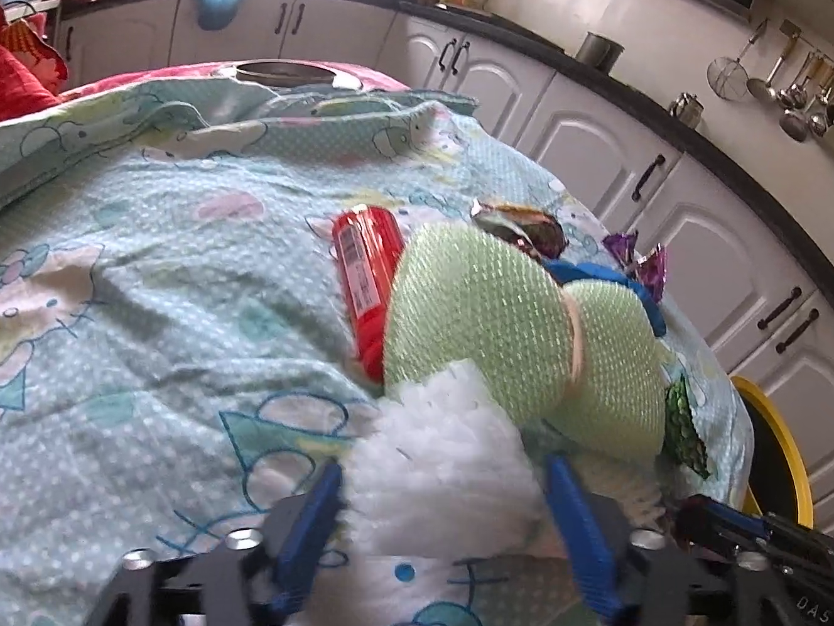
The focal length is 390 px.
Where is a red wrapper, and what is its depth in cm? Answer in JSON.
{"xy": [366, 280], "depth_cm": 16.1}
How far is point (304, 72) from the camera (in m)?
0.371
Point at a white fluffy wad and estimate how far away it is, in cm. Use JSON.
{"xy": [441, 467], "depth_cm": 9.7}
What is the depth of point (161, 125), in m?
0.185
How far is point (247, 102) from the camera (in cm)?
23.1
